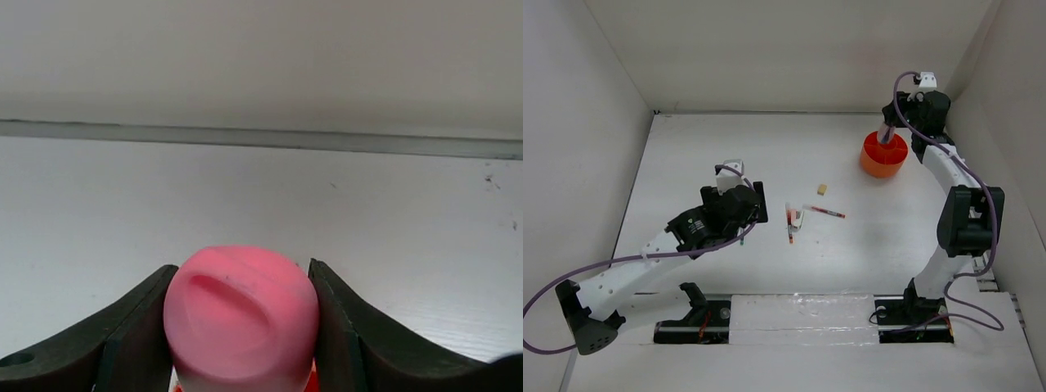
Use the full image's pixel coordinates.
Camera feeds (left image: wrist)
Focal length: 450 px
Compared with the spot at column 71, row 183, is the tube seen at column 239, row 332 closer to the camera?
Answer: yes
Let me know whether the spot at column 519, row 93 is farther from the camera than 30 in.
Answer: no
What's the 3D distance the spot at column 421, row 12 to the tube seen at column 239, row 332? (Unit: inches) Number only.
Answer: 10.6
